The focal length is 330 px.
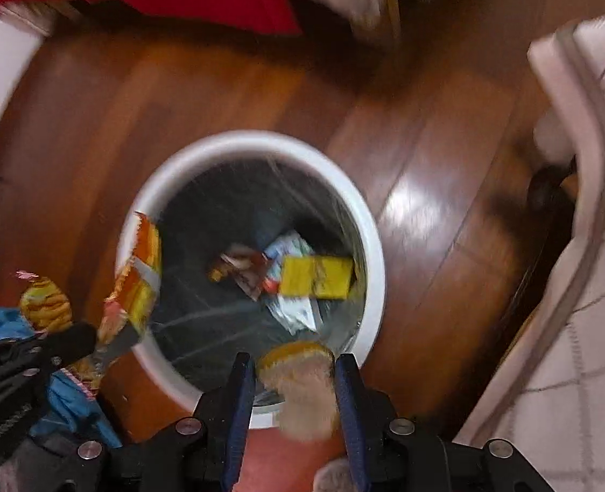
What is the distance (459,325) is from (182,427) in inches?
18.21

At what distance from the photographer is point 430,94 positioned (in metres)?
0.49

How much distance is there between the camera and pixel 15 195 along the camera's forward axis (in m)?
0.85

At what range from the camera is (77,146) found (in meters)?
0.75

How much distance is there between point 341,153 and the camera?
52.7cm

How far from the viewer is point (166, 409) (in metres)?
0.57

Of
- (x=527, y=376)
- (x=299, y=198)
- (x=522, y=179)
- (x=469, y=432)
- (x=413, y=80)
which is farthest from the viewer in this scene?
(x=413, y=80)

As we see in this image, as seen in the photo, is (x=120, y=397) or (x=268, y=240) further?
(x=120, y=397)

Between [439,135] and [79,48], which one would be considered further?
[79,48]

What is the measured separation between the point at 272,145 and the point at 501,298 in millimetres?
396

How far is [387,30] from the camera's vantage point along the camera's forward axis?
47.3 cm

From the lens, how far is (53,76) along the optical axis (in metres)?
0.88

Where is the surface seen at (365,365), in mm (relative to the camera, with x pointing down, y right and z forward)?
(179, 97, 478)

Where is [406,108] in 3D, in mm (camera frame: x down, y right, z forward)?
(-232, 172, 505)

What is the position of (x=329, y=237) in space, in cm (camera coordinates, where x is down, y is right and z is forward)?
(-1.2, 3.9, 47.5)

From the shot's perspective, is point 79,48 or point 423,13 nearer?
point 423,13

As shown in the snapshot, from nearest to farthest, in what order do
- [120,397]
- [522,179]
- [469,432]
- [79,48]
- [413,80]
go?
[469,432], [522,179], [413,80], [120,397], [79,48]

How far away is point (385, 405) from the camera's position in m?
0.09

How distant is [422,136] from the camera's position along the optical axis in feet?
1.62

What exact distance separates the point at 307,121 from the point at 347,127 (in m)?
0.07

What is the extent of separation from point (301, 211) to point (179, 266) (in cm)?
16.0

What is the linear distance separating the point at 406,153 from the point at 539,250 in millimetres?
260

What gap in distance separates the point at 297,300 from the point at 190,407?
0.23m
